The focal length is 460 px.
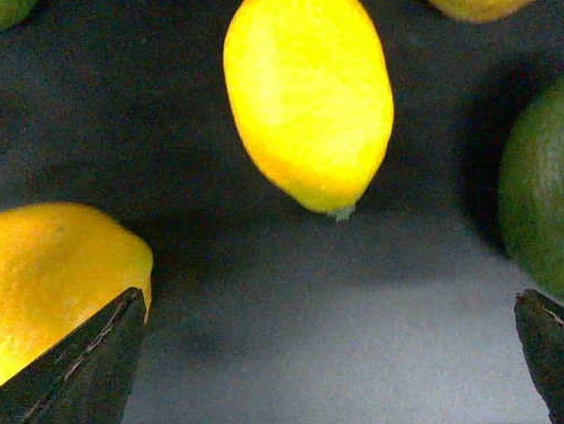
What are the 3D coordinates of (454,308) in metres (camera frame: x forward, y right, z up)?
(0.182, 0.070, -0.039)

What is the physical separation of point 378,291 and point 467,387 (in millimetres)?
53

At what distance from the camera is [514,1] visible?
0.15m

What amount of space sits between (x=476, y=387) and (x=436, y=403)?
0.057 feet

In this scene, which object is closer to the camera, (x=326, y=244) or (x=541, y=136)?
(x=541, y=136)

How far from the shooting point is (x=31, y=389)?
2.75 inches

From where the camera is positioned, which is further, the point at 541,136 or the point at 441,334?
the point at 441,334

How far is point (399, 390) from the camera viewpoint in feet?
0.60

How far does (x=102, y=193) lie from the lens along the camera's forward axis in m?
0.19

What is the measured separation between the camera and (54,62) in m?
0.19

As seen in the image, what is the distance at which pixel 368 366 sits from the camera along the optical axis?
0.18m

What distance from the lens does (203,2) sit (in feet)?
0.62

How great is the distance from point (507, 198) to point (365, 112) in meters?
0.06

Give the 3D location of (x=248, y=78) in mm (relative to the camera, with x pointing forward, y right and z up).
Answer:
(139, -10, 41)

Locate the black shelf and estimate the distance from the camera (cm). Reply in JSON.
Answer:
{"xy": [267, 300], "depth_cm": 18.4}

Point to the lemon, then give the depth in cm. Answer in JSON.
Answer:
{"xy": [309, 91], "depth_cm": 13.1}

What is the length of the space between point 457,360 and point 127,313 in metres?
0.14

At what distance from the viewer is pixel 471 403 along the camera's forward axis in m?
0.18
